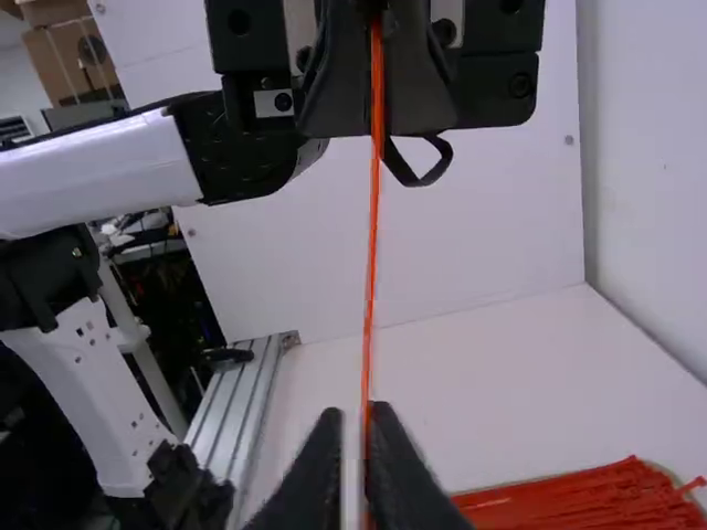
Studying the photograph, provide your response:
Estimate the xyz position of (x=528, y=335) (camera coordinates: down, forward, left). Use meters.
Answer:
(0.119, 0.791, -0.318)

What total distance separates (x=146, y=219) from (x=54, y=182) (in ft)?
5.743

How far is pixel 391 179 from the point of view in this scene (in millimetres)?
802

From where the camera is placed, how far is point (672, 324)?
26.63 inches

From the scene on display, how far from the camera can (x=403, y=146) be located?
30.62 inches

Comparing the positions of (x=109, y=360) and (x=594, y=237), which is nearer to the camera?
(x=109, y=360)

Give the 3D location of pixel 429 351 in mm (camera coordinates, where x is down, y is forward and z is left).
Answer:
(153, 815, -139)

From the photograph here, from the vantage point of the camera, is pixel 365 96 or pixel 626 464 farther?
pixel 626 464

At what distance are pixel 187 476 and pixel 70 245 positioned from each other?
271 millimetres

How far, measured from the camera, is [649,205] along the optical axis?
2.203 feet

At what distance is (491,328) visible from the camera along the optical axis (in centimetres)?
83.5

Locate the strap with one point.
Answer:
[371, 220]

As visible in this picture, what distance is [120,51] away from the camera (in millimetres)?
703

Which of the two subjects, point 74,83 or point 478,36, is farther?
point 74,83

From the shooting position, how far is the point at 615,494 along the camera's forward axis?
1.574ft

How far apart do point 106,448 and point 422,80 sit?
0.433 metres

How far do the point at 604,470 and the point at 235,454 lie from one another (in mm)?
494

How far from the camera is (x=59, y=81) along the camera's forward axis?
88.76 inches
